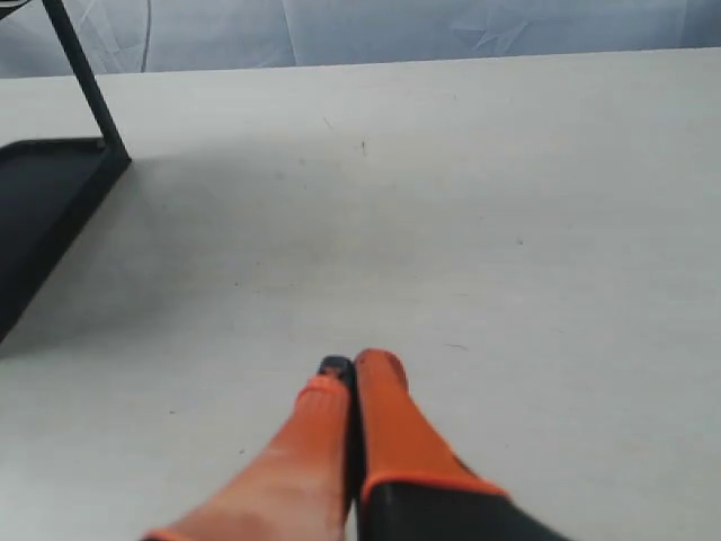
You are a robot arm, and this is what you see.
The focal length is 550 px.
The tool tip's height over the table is 157 millimeters.
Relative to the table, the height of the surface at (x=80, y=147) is 18 millimeters.
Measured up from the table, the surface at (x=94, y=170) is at 20 millimeters.
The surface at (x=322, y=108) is 0 millimeters above the table.
